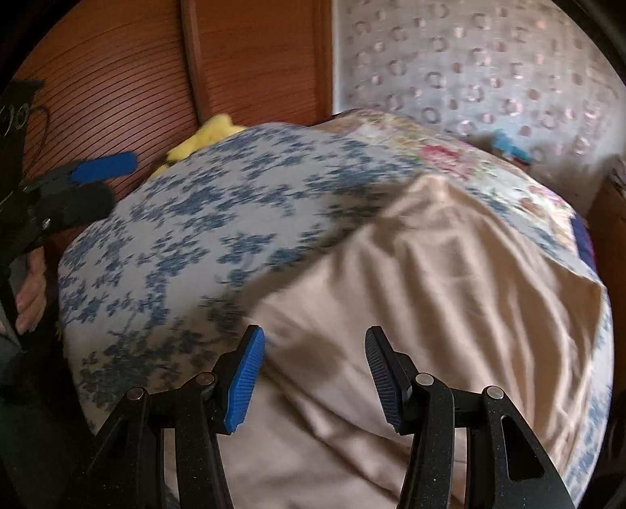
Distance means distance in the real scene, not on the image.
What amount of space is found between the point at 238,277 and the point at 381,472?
171 mm

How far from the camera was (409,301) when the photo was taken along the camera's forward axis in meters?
0.15

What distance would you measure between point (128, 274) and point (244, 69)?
2.844 ft

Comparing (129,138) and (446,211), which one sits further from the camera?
(129,138)

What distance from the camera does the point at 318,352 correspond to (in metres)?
0.13

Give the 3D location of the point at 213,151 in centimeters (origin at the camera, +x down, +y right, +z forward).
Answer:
(-17.7, -16.7, 37.4)

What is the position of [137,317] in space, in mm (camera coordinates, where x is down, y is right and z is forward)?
(49, -144, 162)

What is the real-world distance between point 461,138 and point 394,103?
0.59m

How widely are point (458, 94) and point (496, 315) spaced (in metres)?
1.90

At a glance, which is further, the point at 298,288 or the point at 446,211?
the point at 446,211

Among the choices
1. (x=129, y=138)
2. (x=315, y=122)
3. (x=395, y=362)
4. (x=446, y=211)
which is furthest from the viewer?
(x=315, y=122)

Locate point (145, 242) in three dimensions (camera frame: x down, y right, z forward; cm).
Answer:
(-1.6, -18.2, 22.7)

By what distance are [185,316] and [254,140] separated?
1.090ft

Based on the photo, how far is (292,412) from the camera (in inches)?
4.63

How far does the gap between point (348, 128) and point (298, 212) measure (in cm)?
96.3

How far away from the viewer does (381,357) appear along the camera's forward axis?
8.8 centimetres

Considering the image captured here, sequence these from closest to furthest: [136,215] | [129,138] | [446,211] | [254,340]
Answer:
[254,340] < [446,211] < [136,215] < [129,138]

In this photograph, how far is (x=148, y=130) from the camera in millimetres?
580

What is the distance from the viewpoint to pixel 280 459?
0.10 meters

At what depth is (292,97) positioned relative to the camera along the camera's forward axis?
96.3 cm

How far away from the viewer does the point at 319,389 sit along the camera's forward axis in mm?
119

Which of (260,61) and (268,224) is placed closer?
(268,224)

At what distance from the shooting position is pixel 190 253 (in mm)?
213
